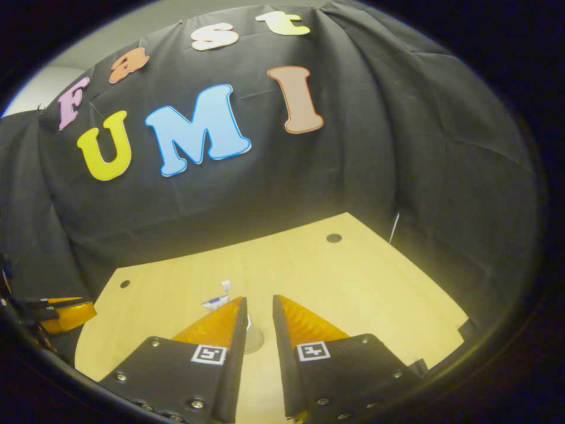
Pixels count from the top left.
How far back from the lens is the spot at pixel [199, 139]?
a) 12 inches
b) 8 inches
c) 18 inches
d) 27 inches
c)
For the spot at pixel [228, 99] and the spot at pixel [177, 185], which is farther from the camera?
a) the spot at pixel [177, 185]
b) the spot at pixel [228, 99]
a)
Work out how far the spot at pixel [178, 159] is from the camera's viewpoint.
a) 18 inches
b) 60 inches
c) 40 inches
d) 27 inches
a)
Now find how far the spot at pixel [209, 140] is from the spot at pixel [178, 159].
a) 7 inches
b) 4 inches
b)
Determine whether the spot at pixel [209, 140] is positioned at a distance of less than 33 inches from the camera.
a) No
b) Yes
b)
